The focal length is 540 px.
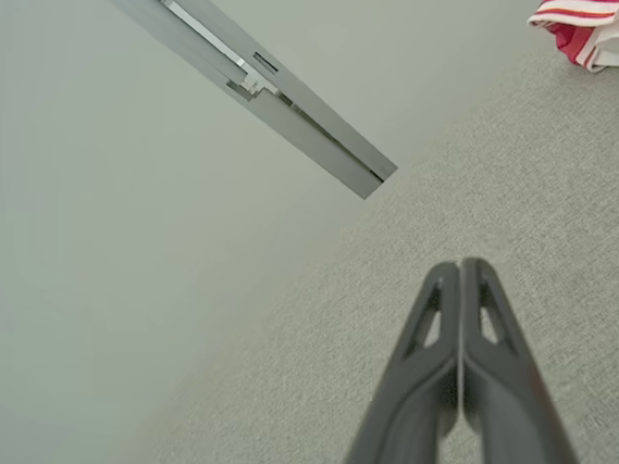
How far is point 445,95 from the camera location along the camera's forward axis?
74.3 centimetres

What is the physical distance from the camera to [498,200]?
296 millimetres

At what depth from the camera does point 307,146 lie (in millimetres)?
808

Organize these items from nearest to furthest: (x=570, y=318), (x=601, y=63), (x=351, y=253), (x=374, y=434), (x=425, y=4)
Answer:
(x=374, y=434)
(x=570, y=318)
(x=601, y=63)
(x=351, y=253)
(x=425, y=4)

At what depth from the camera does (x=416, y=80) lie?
0.737 metres

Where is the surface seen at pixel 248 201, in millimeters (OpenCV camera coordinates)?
(-88, -46, 861)

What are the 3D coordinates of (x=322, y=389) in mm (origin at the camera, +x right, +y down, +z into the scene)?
(8, 95, 330)

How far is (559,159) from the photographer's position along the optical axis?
272 millimetres

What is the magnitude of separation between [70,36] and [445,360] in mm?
792

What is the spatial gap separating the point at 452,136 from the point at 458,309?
34.6 cm

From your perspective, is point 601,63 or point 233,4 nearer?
point 601,63

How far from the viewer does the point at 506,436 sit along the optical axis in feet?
0.214

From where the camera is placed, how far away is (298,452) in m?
0.313

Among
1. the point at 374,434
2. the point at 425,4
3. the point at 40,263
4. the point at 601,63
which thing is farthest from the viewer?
the point at 40,263

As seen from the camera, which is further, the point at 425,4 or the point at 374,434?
the point at 425,4

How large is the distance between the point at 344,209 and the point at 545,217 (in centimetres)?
59.3

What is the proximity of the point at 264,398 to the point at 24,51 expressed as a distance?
1.991 feet

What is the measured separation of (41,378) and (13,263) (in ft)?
0.837

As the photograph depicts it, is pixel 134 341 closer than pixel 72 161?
No

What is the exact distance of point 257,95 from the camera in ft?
2.536

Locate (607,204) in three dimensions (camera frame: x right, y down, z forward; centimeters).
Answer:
(13.5, -1.3, 22.3)

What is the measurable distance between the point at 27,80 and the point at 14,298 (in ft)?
1.241

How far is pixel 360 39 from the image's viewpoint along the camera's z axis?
0.718 metres
